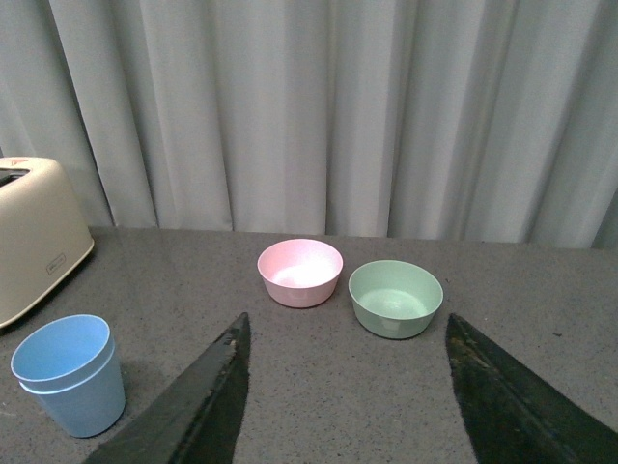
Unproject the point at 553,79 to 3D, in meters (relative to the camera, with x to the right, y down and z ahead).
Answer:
(0.356, -0.229, 0.554)

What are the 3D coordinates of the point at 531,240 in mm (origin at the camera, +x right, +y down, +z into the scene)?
(419, 6, 721)

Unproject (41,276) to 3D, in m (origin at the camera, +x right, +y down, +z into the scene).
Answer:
(-0.371, 0.055, 0.525)

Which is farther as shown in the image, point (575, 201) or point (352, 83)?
point (575, 201)

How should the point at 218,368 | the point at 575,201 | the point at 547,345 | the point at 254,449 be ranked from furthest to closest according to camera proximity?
the point at 575,201 → the point at 547,345 → the point at 254,449 → the point at 218,368

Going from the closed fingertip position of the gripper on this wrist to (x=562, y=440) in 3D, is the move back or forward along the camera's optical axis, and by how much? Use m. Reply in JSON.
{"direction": "back", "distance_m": 0.040}

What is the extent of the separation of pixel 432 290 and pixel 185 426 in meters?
0.48

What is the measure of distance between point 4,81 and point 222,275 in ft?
1.45

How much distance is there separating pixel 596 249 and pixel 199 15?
2.450 ft

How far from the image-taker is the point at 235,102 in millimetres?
607

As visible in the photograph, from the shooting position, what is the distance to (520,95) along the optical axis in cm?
59.1

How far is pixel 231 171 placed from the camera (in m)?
0.68

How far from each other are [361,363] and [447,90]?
42.6 centimetres

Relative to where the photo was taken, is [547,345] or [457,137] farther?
[457,137]

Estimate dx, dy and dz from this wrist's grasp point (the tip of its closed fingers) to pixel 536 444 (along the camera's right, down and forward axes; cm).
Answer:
(3.1, 1.3, -3.4)

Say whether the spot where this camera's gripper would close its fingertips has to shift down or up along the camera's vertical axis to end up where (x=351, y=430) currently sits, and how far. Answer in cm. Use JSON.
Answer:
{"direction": "down", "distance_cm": 16.8}

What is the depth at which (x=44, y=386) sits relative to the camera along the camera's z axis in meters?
0.32

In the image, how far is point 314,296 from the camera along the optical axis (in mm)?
516

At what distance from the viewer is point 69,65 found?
56.0 centimetres

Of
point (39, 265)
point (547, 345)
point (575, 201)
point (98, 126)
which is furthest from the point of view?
point (575, 201)

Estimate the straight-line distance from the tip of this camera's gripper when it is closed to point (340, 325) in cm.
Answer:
41.3

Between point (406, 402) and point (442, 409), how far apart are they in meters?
0.04

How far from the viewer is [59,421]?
35.1cm

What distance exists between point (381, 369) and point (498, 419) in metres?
0.39

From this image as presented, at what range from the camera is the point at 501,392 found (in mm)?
75

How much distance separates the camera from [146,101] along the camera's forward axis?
0.62 meters
